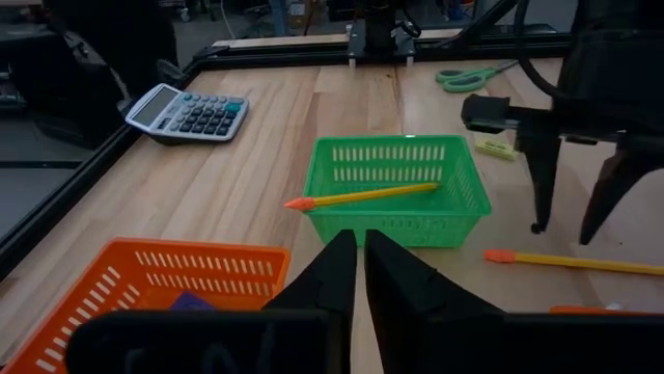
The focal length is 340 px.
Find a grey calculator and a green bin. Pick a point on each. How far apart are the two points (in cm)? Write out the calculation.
Grey calculator: at (181, 117), depth ≈ 48.4 cm
Green bin: at (358, 164), depth ≈ 36.8 cm
Offset across the image ≈ 26.0 cm
Depth offset = 48.4 - 36.8 = 11.6 cm
Total distance = √(offset across the image² + depth offset²) = √(26.0² + 11.6²) = 28.5 cm
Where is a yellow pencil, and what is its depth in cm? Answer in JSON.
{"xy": [303, 204], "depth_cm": 27.6}
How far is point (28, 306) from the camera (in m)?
0.292
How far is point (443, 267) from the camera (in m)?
0.291
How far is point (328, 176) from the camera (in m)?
0.371
